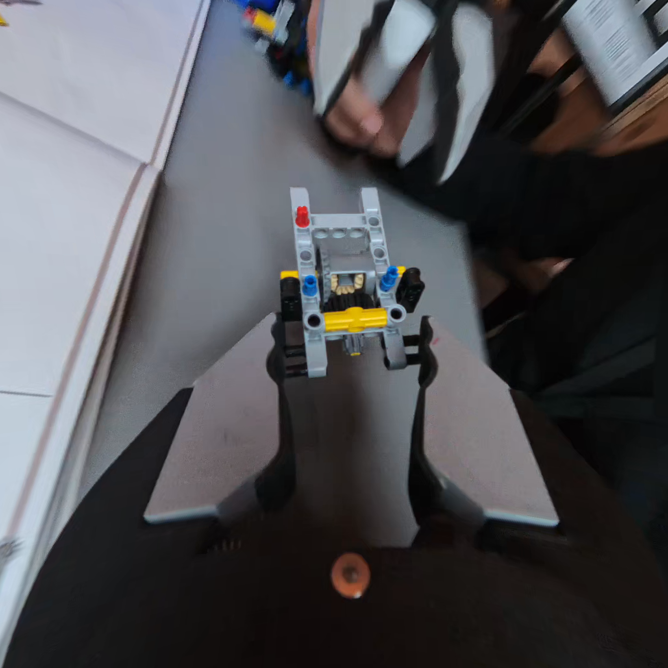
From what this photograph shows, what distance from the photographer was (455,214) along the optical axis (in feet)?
1.23

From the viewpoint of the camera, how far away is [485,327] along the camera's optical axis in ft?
1.96

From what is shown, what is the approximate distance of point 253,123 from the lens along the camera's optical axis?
24.6 cm

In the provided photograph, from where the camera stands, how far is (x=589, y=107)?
2950mm

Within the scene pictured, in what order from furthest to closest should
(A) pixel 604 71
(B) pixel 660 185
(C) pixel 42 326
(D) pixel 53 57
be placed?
(A) pixel 604 71 → (B) pixel 660 185 → (D) pixel 53 57 → (C) pixel 42 326

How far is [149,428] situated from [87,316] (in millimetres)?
62

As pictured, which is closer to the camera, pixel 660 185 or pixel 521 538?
pixel 521 538

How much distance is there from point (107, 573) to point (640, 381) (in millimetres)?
326

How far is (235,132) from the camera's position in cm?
22.9

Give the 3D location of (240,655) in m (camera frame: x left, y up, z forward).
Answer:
(0.012, -0.042, 0.041)

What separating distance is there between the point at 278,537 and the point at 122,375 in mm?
88

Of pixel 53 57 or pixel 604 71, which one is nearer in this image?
pixel 53 57

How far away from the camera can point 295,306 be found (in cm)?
13.0

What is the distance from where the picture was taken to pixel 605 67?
1.923 feet

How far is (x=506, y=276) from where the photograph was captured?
479mm

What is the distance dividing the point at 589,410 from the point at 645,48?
0.73 metres

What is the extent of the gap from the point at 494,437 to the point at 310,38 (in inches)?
8.97

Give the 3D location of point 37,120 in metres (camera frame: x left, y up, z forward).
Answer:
(0.116, 0.084, 0.141)

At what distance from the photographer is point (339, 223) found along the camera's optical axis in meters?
0.15

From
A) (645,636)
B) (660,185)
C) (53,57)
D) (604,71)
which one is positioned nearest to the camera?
(645,636)

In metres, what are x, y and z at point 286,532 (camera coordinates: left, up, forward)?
(0.019, -0.083, 0.135)

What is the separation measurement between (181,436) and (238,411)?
14mm

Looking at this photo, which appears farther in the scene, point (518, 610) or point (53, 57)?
point (53, 57)
